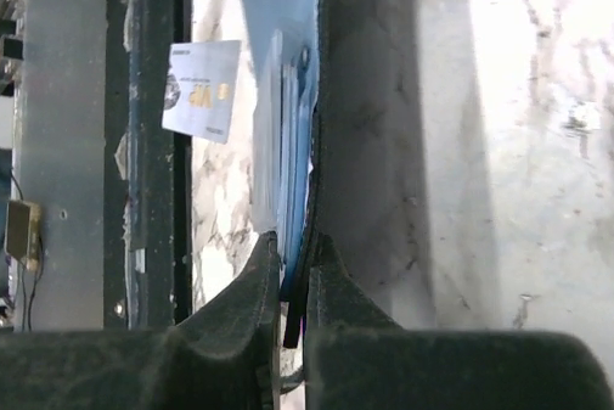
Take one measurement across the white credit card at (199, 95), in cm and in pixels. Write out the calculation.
Real size ≈ 5.4 cm
Endpoints: (194, 135), (206, 42)
Apparent size = √((206 − 194)² + (135 − 42)²) = 94 px
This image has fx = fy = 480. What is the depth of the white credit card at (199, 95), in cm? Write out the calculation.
Depth = focal length × real size ÷ apparent size = 480 × 5.4 ÷ 94 = 27.6 cm
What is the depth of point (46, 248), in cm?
54.2
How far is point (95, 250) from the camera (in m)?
0.404
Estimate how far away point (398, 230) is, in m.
0.162
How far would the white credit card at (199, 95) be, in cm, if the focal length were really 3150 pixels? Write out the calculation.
Depth = focal length × real size ÷ apparent size = 3150 × 5.4 ÷ 94 = 181.0 cm
